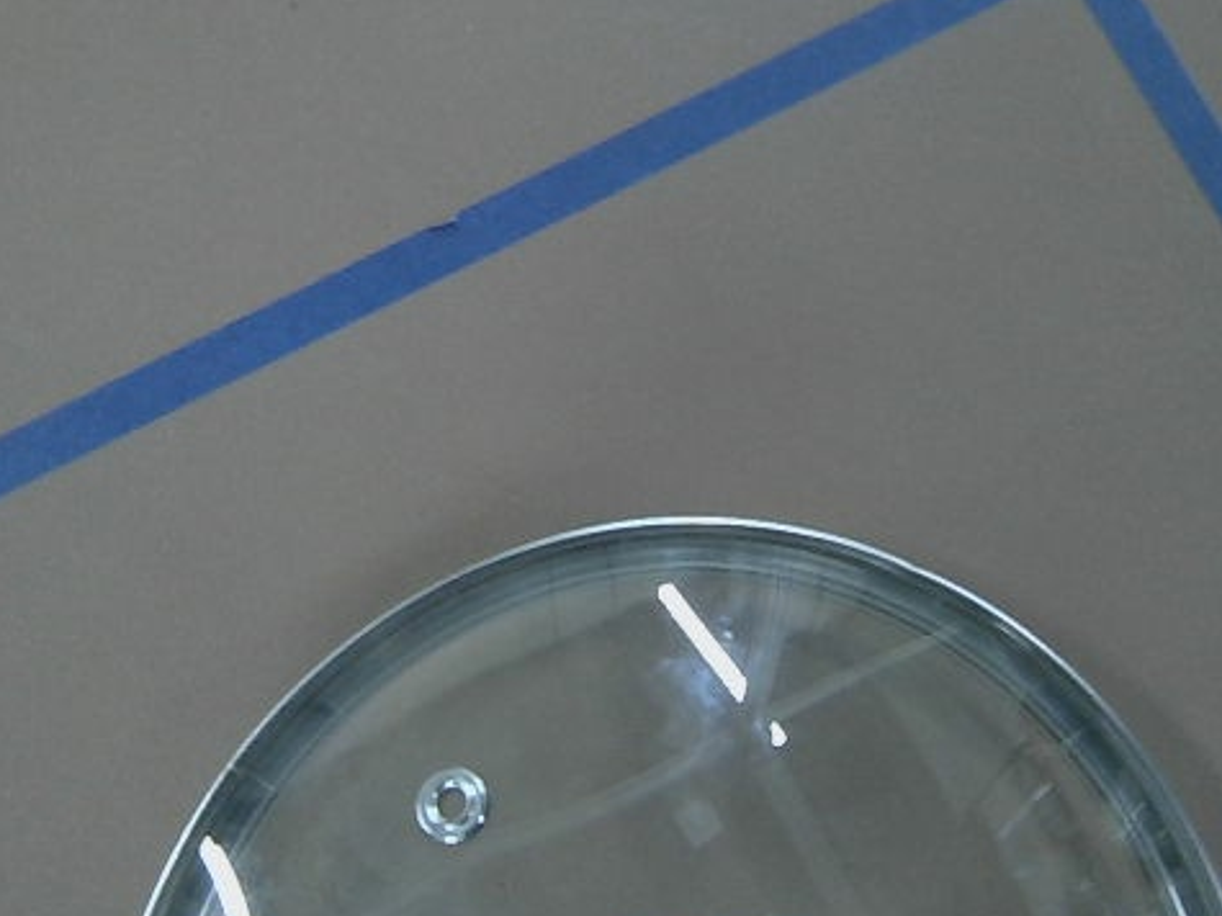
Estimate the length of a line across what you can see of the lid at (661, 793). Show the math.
True size ~ 16.3 cm
Endpoints: (212, 793), (1166, 793)
Size in pixels = 1166 - 212 = 954 px
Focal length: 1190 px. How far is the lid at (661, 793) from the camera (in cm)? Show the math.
Distance = focal length * true size / size in pixels = 1190 * 16.3 / 954 = 20.3 cm
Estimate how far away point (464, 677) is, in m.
0.207
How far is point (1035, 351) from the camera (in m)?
0.222
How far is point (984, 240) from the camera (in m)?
0.225
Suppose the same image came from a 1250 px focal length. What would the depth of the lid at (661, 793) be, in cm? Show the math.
Distance = focal length * true size / size in pixels = 1250 * 16.3 / 954 = 21.4 cm
